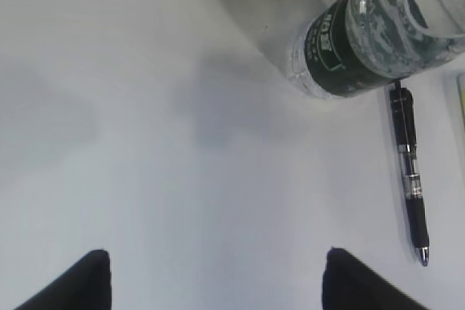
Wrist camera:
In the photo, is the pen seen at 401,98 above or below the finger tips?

Above.

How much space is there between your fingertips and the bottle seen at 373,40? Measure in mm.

141 mm.

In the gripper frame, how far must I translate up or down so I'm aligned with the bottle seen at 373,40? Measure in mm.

Up 64 mm.

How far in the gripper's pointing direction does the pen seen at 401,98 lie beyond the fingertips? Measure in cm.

20 cm.

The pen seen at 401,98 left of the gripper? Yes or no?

No.

